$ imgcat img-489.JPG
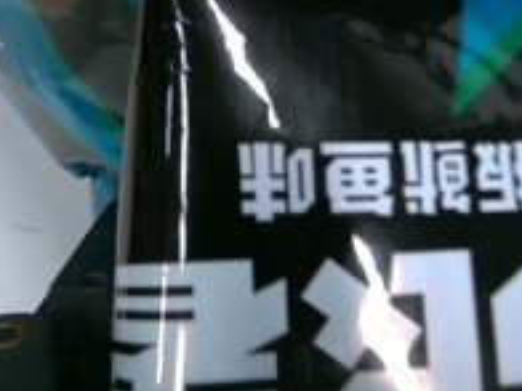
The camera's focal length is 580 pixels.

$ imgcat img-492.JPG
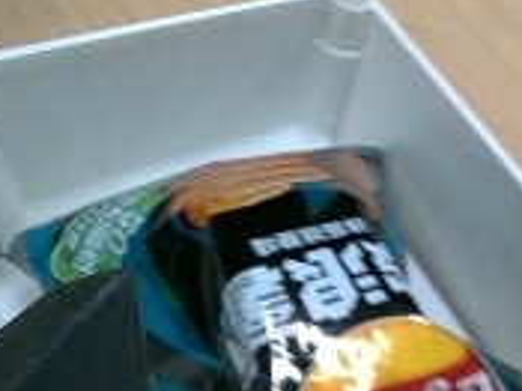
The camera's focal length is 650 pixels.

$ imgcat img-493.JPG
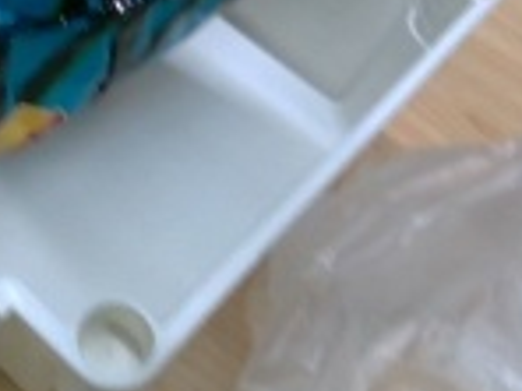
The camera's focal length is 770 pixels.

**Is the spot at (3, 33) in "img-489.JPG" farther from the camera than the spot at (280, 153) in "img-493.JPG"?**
nope

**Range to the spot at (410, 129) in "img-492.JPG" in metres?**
0.291

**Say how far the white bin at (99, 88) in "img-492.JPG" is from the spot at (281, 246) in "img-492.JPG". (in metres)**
0.132

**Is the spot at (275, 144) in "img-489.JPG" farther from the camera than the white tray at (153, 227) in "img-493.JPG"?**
nope

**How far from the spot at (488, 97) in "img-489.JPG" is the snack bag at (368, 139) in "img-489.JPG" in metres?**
0.015

